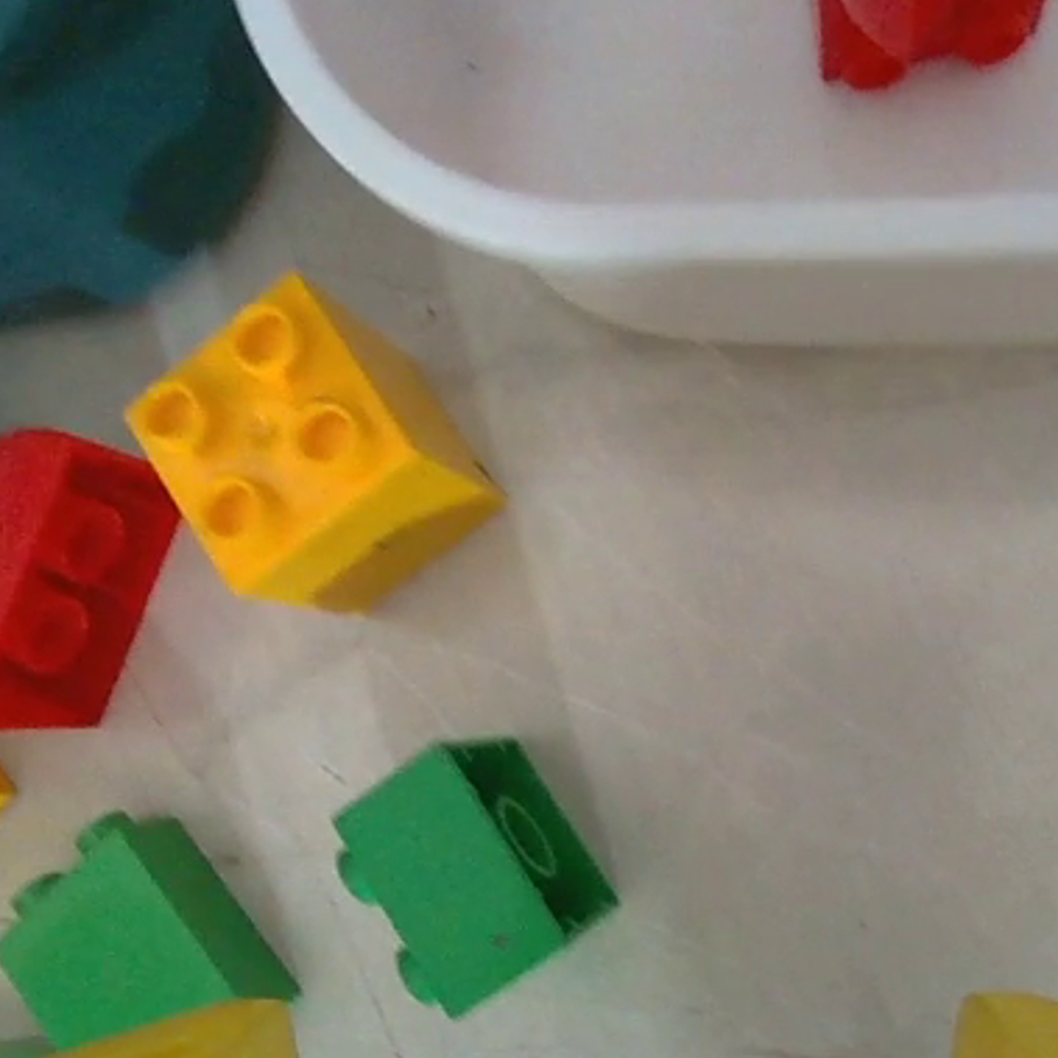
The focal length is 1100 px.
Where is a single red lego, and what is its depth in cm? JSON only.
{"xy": [925, 20], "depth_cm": 13.4}
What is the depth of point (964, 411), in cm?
16.1
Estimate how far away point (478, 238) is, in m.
0.11
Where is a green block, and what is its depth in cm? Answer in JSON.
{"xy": [473, 869], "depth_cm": 14.2}
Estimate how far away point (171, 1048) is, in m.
0.08
